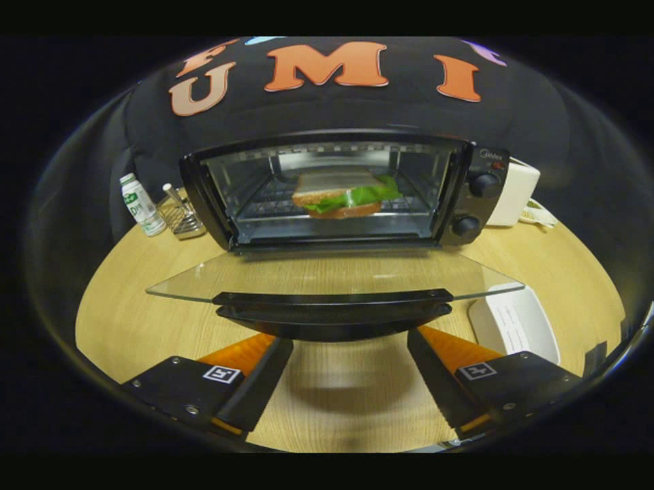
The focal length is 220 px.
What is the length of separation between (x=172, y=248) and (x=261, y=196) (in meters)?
0.24

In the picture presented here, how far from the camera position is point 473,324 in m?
0.20

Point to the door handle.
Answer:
(333, 309)

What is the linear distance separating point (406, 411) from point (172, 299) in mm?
356

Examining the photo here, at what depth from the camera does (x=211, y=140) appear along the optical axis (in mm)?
637

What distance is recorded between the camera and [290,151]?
0.20 metres

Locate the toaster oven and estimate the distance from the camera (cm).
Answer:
(343,193), 24.2 cm

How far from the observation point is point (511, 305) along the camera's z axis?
6.12 inches

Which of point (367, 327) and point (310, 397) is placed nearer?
point (367, 327)

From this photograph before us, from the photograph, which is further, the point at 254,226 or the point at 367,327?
the point at 254,226

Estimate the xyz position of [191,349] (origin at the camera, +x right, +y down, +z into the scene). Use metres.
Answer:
(-0.180, 0.149, 0.216)

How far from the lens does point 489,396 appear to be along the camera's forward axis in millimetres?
45

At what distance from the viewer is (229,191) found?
0.842ft

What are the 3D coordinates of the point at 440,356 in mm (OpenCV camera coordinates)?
(58, 67, 91)

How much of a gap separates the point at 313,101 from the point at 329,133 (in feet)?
1.72

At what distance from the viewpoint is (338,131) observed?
18.3 centimetres

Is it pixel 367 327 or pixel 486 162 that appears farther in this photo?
pixel 486 162

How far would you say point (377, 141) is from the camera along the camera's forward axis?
0.616 ft

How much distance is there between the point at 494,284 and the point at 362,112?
25.16 inches
